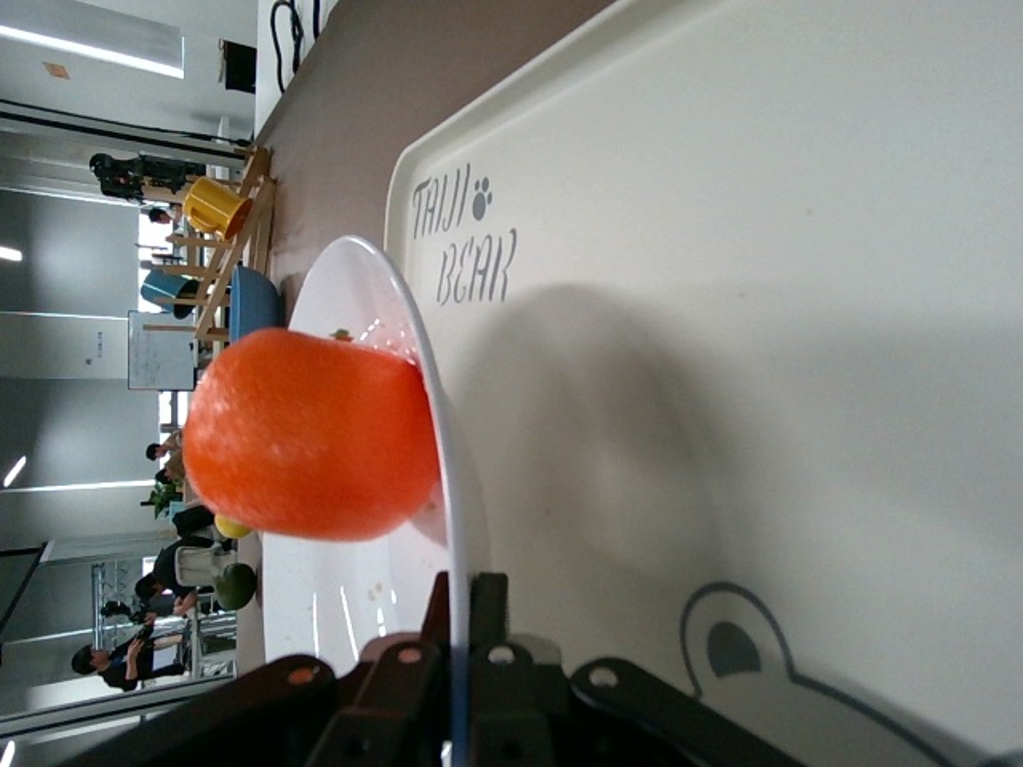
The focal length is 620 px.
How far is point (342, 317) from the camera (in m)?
0.243
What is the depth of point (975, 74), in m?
0.105
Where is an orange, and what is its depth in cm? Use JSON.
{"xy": [310, 443], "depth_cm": 17.7}
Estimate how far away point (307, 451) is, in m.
0.177
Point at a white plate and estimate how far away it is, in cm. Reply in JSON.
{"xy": [336, 598], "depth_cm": 26.5}
